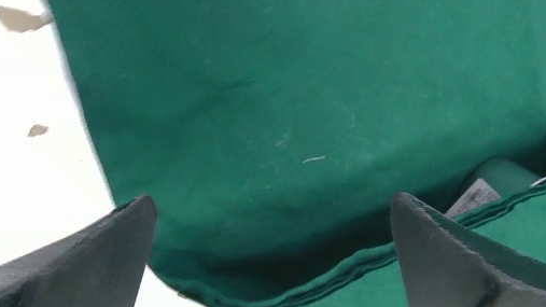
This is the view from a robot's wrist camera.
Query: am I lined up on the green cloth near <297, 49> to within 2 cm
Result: Yes.
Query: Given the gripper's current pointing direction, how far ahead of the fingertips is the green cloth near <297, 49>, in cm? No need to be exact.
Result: 9 cm.
